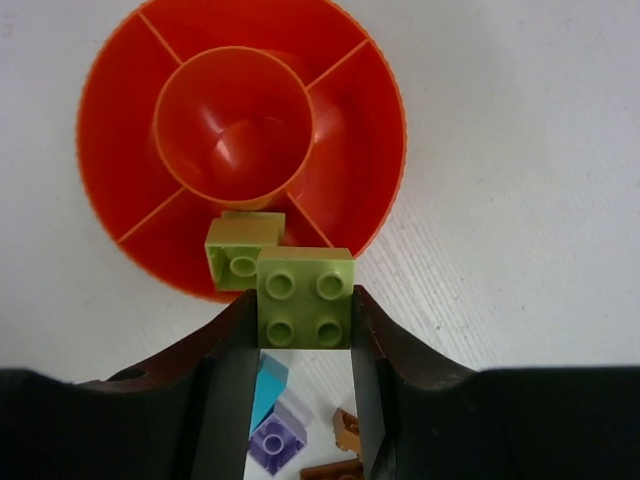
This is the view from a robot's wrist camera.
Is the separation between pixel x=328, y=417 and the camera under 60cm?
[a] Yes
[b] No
[a]
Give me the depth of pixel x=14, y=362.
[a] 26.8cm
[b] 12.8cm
[a]
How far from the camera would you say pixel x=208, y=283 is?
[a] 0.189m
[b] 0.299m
[a]
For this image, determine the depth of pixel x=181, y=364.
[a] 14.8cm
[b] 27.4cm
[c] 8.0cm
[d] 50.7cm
[c]
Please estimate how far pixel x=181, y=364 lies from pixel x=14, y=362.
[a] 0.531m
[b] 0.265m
[b]
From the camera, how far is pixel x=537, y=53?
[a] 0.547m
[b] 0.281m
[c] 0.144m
[b]
